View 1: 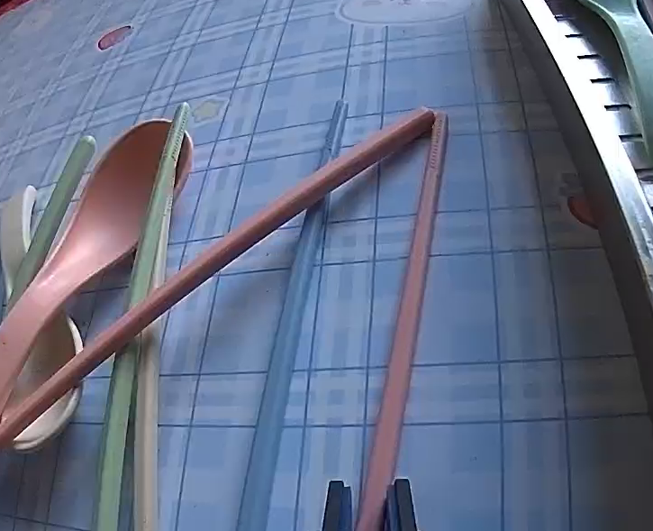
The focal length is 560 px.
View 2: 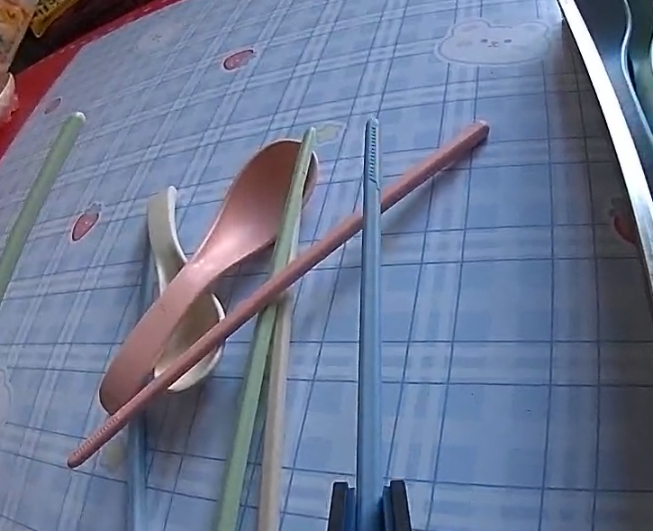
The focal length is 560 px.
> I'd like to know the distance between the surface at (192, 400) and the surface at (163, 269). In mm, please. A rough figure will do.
About 65 mm.
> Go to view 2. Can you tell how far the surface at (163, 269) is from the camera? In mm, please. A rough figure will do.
About 252 mm.
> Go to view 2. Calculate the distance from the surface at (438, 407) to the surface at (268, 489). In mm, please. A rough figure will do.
About 64 mm.
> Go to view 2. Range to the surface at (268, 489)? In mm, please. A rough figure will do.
About 177 mm.
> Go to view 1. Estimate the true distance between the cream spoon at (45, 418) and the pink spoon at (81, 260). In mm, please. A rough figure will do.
About 57 mm.
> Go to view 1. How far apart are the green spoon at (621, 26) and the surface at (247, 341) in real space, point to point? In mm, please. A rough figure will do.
About 171 mm.
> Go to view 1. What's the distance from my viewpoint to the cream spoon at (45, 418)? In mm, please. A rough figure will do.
About 149 mm.
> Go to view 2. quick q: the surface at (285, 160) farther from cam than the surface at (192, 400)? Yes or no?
Yes.
